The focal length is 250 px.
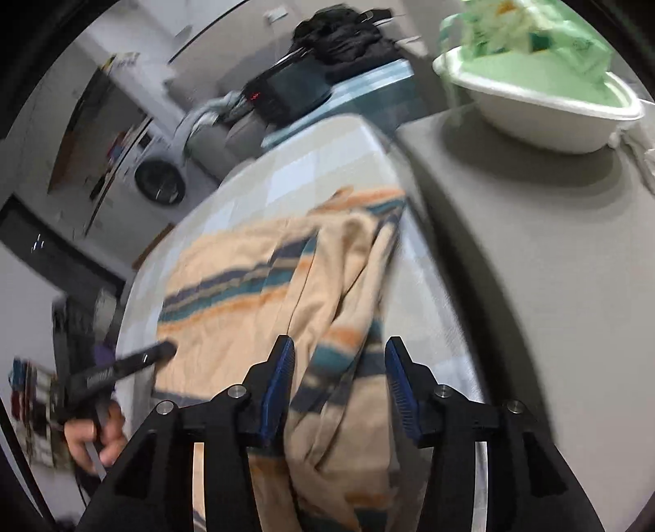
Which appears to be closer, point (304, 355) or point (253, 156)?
point (304, 355)

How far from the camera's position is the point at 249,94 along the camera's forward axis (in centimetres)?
63.5

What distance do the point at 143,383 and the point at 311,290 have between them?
262 millimetres

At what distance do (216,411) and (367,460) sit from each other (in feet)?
0.271

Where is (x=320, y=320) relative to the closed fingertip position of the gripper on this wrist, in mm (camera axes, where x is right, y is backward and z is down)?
(-11, -13, -16)

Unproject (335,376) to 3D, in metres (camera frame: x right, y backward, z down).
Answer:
(-0.001, -0.122, 0.047)

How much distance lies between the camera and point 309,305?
5.81 inches

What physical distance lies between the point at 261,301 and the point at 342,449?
11.8 cm

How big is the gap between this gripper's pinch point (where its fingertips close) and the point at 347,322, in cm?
1.7

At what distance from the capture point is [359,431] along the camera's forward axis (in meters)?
0.112

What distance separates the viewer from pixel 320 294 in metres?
0.150

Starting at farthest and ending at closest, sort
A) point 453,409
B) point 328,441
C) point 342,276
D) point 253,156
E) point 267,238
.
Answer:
point 253,156 > point 267,238 > point 342,276 > point 328,441 > point 453,409

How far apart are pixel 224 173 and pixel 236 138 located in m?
0.315

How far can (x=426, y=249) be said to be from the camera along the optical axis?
162 millimetres

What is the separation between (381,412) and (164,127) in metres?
1.958

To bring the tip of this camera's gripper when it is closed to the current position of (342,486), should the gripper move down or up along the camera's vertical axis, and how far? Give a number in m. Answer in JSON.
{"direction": "down", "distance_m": 0.065}

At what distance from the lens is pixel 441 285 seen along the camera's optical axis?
0.147 m

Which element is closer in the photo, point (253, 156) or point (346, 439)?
point (346, 439)

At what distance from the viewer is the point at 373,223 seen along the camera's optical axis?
0.539ft

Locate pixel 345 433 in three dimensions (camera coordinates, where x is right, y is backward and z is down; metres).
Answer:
(0.004, -0.113, 0.077)

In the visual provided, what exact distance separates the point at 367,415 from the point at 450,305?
0.257 feet

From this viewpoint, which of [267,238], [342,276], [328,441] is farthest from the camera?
[267,238]

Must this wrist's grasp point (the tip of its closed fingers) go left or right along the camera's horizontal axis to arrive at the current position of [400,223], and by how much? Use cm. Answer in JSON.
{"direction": "right", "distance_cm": 4.5}

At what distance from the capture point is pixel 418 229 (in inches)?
6.78

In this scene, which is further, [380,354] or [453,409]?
[380,354]

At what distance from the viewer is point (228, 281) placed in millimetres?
211

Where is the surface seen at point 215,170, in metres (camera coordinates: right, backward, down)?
(-0.862, -1.487, -0.803)
